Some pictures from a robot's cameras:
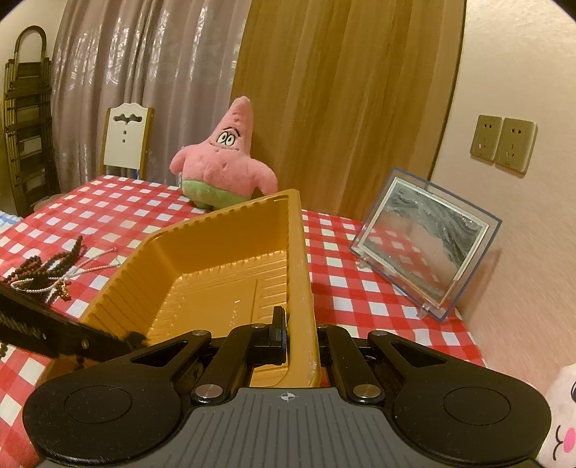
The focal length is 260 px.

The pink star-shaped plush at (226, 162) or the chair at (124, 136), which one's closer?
the pink star-shaped plush
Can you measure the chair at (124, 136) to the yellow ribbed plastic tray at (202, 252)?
approx. 57.2 inches
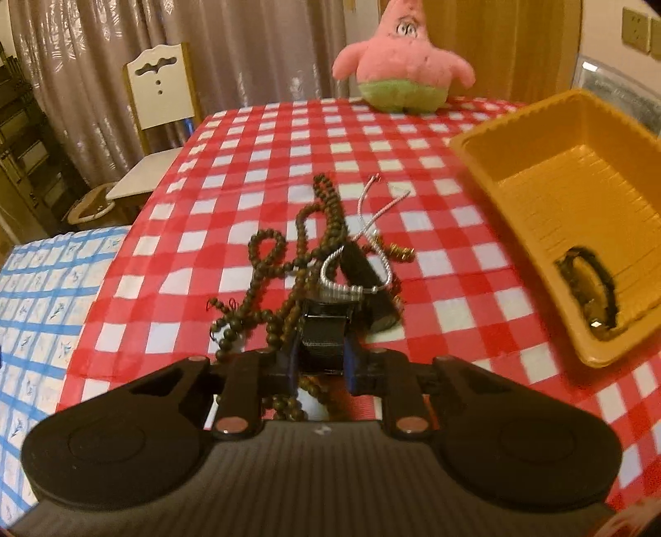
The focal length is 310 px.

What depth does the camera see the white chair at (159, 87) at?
approx. 43.3 inches
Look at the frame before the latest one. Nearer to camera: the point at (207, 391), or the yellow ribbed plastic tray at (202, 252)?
the point at (207, 391)
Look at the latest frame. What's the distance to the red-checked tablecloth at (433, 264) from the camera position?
approx. 9.4 inches
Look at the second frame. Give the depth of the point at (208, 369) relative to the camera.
approx. 3.5 inches
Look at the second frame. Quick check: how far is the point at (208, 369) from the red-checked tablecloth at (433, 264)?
approx. 7.9 inches
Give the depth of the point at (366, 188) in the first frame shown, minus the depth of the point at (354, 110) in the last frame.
4.4 inches
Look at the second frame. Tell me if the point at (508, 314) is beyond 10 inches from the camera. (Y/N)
N
